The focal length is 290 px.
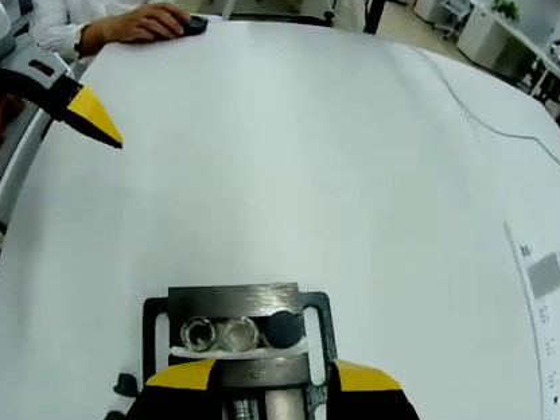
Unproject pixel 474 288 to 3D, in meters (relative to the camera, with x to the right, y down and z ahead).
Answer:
(0.194, 0.074, 0.228)

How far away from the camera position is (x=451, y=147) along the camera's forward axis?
0.333m

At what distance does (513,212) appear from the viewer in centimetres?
29.4

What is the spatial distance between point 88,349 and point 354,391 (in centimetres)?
19.4

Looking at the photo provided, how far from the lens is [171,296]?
0.498 feet

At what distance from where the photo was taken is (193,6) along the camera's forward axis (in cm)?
234.3

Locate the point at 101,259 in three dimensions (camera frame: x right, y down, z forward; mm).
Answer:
(-146, 38, 199)

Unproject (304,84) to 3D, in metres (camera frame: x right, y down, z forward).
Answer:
(0.034, -0.167, 0.352)

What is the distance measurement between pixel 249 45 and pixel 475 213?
40.1 centimetres

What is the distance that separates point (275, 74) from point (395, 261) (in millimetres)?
280

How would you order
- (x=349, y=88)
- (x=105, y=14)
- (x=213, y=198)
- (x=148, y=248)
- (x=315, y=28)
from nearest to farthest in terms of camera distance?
(x=148, y=248), (x=213, y=198), (x=349, y=88), (x=315, y=28), (x=105, y=14)

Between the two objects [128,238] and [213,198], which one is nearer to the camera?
[128,238]

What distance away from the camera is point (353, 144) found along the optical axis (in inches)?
11.81

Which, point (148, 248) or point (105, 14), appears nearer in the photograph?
point (148, 248)

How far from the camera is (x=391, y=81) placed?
396mm

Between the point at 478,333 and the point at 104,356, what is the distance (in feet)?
1.053

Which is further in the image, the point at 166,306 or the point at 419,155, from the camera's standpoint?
the point at 419,155

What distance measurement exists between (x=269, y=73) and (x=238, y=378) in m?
0.356

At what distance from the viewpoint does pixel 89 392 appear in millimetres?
143

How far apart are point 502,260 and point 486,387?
0.144 metres

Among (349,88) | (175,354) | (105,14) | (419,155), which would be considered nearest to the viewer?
(175,354)

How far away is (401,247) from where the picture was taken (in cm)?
24.0

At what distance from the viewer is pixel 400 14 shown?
3133 mm
